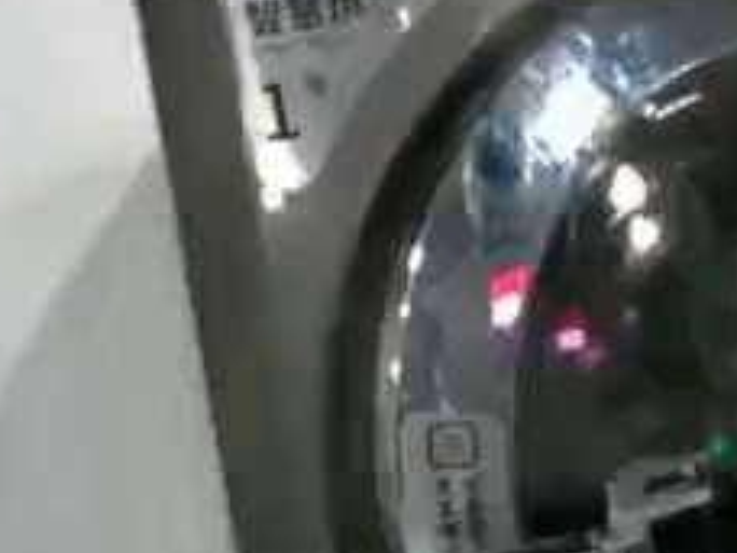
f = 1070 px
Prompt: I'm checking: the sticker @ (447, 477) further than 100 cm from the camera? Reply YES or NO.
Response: NO

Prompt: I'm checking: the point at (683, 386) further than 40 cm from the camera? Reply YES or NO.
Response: YES

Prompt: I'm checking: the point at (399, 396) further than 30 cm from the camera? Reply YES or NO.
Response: YES

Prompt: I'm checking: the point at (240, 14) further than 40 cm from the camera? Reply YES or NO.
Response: YES

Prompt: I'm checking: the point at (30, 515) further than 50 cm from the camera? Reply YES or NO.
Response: YES

